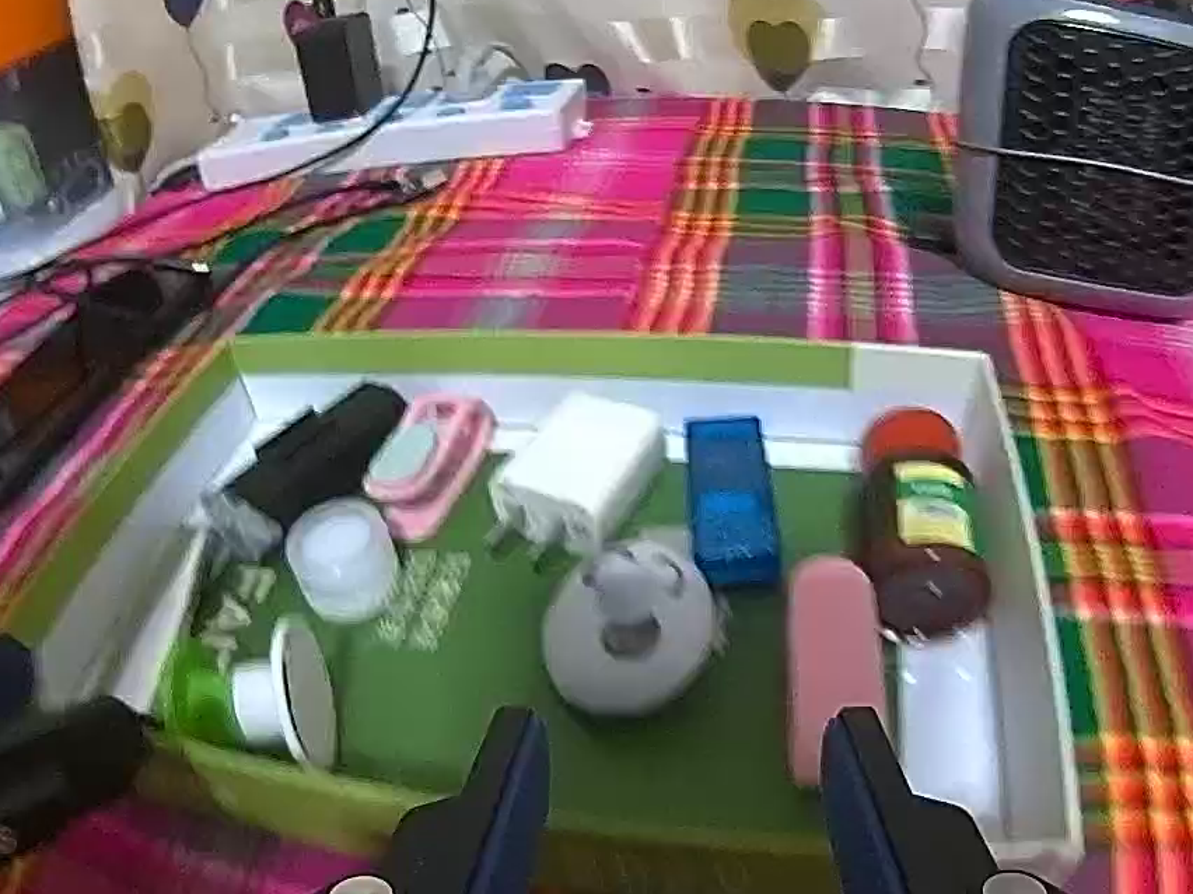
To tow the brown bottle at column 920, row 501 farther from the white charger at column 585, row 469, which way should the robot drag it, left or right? right
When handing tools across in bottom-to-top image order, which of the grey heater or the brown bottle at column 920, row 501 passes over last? the grey heater
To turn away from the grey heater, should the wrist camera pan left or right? left
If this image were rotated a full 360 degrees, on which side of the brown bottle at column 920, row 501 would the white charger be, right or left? left
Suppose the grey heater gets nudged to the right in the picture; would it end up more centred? no
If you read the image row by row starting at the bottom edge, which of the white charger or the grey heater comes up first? the white charger
